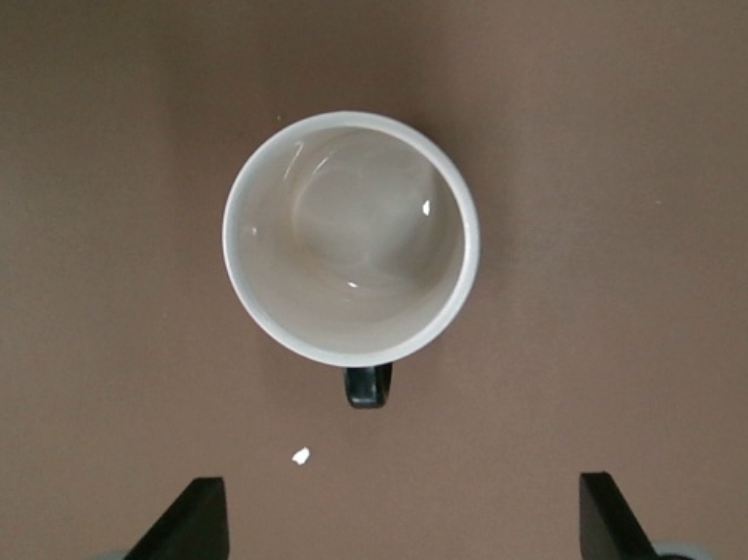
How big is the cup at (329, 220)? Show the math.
Physical size ≈ 9.7 cm
Opposite edges: (252, 155), (450, 322)
Size in the image = sqrt((450 - 252)^2 + (322 - 155)^2) = 259 px
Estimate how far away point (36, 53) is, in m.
0.29
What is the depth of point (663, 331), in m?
0.32
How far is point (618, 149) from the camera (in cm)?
30.1
